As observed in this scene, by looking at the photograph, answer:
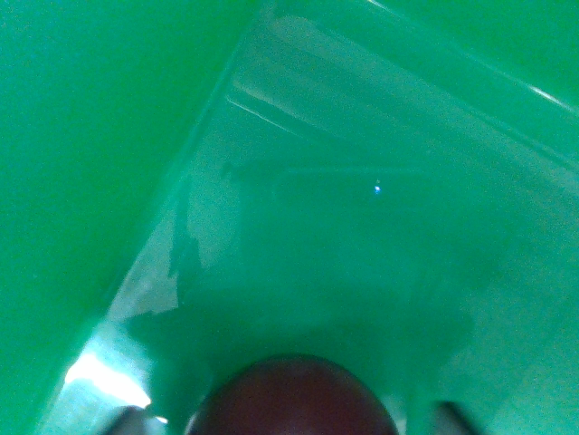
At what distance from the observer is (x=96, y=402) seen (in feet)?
0.498

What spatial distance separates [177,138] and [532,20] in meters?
0.091

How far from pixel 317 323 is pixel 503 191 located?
0.061 m

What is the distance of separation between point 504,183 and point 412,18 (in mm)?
50

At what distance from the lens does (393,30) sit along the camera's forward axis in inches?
5.76

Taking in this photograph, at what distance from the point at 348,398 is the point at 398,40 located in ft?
0.301

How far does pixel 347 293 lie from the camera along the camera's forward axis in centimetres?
15.0

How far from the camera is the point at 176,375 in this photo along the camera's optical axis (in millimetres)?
152

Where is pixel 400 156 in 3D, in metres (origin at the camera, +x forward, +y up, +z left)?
(0.148, 0.018, -0.029)

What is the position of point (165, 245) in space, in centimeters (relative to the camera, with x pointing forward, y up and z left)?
(15.0, -0.6, 3.5)

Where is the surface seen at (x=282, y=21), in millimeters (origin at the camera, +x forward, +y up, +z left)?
(146, 53, 3)

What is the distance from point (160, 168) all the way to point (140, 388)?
60 millimetres

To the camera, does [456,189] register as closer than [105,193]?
No

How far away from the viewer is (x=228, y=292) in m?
0.150

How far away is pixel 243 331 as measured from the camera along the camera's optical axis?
5.94 inches

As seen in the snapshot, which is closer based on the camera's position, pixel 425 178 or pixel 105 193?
pixel 105 193

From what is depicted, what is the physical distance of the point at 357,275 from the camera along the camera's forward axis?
0.492 feet

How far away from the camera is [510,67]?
146 mm

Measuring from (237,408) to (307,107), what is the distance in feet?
0.257

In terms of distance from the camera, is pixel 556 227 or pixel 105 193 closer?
pixel 105 193

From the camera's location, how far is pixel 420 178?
0.148 m
